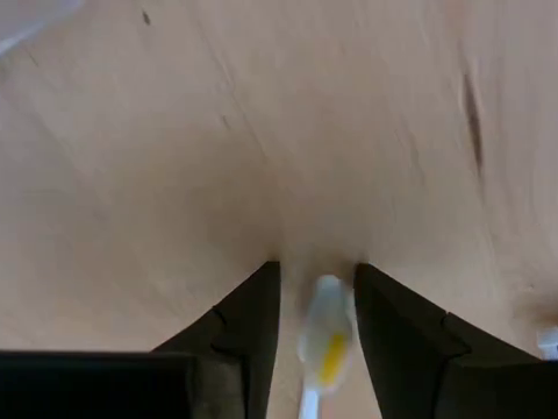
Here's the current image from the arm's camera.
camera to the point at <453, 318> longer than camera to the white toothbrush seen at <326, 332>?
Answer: no
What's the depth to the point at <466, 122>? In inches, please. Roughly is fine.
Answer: 4
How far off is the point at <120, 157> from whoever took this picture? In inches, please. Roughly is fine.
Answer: 4
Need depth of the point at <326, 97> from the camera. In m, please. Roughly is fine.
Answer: 0.09
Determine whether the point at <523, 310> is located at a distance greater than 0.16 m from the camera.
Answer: no
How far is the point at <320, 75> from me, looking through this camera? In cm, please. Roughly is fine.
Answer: 9
